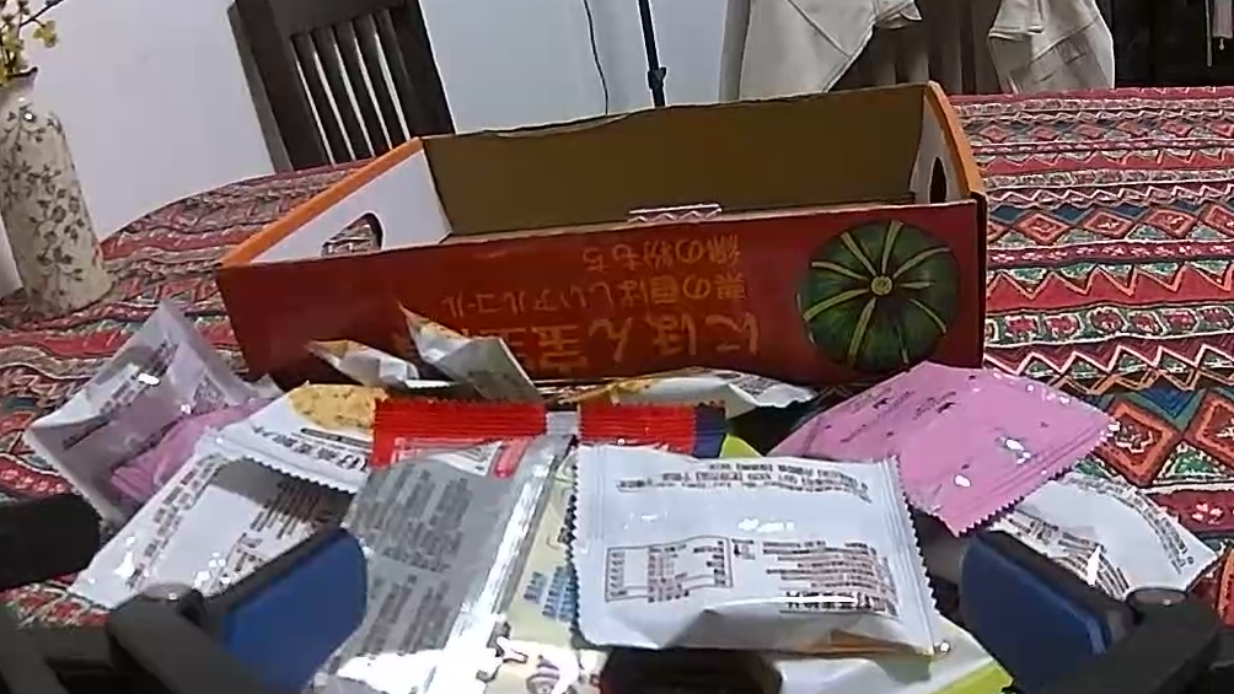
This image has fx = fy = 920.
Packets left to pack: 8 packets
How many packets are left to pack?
8 packets.
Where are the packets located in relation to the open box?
The packets are in front of the open box.
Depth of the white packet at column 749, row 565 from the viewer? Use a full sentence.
As far as I can tell, the white packet at column 749, row 565 is 19.7 centimetres from the camera.
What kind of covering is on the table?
The table is covered with a colourful patterned tablecloth.
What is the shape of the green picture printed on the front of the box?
The green picture is round.
